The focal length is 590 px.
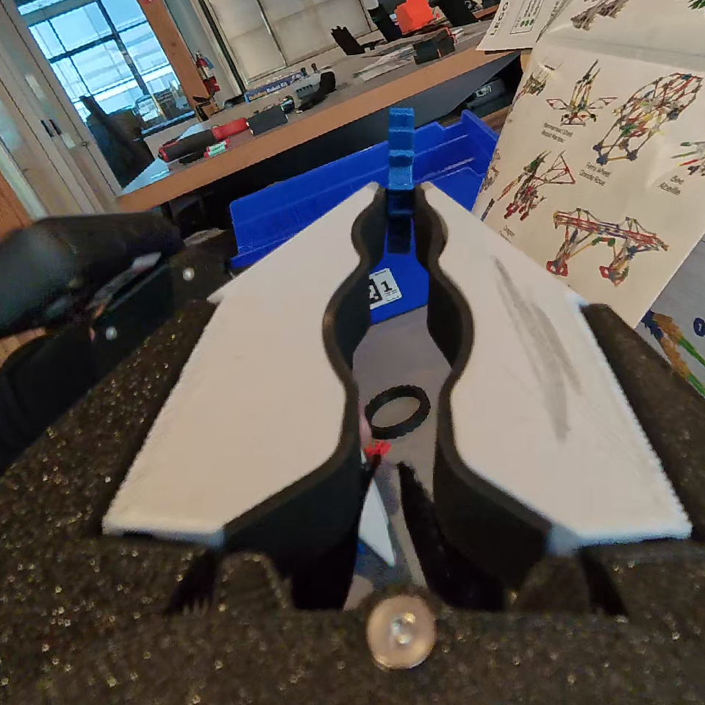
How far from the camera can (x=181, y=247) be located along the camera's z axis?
0.943ft

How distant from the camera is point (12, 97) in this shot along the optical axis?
4.67 metres

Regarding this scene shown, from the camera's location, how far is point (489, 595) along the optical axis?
259mm

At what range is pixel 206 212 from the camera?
0.92 meters

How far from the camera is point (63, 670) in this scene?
0.06m

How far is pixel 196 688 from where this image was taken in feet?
0.18

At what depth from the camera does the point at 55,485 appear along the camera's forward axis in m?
0.07

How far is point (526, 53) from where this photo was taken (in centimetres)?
34.9

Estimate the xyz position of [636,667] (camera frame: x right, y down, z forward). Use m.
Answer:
(0.024, 0.025, 0.053)

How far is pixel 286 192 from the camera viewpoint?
0.63 m
